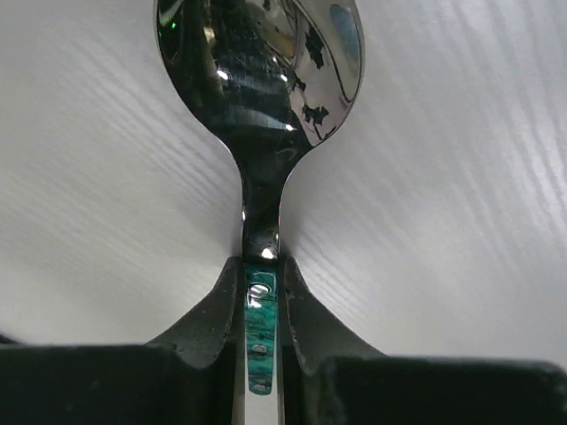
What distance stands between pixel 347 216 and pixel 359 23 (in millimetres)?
61

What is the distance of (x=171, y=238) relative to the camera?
5.60 inches

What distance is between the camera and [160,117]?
0.11 metres

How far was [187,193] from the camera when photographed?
127mm

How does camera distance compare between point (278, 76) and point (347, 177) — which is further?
point (347, 177)

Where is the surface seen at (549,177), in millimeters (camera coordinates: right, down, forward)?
(76, -10, 119)

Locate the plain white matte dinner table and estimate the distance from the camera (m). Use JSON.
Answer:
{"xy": [486, 161], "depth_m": 0.115}

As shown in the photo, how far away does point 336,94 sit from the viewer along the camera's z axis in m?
0.10

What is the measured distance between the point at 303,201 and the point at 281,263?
0.02 metres

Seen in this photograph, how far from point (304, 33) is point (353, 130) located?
30mm

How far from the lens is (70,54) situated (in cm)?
9.6

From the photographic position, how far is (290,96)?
0.316ft

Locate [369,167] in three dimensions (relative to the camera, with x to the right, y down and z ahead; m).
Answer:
(0.024, -0.013, 0.118)

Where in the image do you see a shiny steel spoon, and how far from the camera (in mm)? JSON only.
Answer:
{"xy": [259, 45], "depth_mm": 89}

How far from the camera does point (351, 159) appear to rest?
0.381 feet

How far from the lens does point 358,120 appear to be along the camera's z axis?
10.7 cm

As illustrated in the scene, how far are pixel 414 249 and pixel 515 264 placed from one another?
37 mm

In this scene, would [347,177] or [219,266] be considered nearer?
[347,177]

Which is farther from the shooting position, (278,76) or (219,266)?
(219,266)
